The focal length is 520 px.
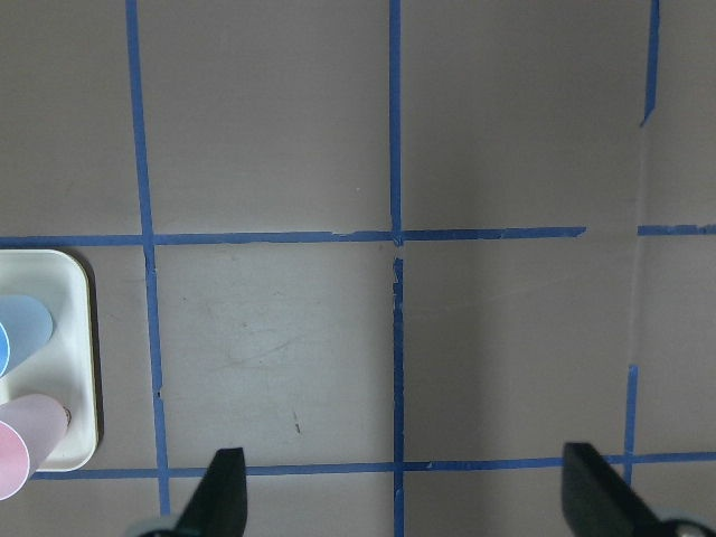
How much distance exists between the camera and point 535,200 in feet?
1.652

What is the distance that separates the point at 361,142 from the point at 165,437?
1.161ft

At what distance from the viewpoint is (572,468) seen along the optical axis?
0.454 ft

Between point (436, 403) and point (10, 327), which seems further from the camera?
point (436, 403)

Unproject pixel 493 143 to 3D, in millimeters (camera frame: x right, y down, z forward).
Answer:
(127, -121, 496)

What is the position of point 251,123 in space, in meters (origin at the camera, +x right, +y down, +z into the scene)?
(-0.103, -0.138, 0.487)

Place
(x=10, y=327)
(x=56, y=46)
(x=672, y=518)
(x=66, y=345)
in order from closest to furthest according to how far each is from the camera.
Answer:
1. (x=10, y=327)
2. (x=56, y=46)
3. (x=66, y=345)
4. (x=672, y=518)

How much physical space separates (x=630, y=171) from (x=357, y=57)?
0.284m

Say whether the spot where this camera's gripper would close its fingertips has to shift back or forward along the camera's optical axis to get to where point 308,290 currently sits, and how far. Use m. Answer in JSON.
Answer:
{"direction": "forward", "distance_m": 0.349}

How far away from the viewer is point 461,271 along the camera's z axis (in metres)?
0.511

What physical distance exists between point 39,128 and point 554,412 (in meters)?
0.573

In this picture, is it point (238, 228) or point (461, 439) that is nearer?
point (238, 228)

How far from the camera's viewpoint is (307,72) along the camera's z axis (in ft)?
1.583

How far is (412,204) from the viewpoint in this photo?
1.643 ft

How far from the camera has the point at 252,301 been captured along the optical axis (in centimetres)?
50.9

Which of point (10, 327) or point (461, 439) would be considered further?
point (461, 439)

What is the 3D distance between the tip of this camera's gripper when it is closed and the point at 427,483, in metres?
0.416

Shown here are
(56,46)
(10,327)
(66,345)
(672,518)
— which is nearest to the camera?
(10,327)

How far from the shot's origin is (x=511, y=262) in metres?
0.511

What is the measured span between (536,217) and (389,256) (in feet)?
0.485

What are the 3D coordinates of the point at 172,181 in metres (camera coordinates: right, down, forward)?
(-0.179, -0.084, 0.492)

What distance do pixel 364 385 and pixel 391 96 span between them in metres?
0.282

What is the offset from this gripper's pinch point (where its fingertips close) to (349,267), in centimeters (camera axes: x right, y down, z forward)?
(-2.4, -6.0, 34.7)

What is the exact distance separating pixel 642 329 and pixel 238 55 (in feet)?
1.561

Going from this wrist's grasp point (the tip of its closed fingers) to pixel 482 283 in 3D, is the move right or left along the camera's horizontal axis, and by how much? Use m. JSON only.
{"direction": "right", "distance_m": 0.108}

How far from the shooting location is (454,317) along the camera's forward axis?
516mm

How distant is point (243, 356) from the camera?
516 mm
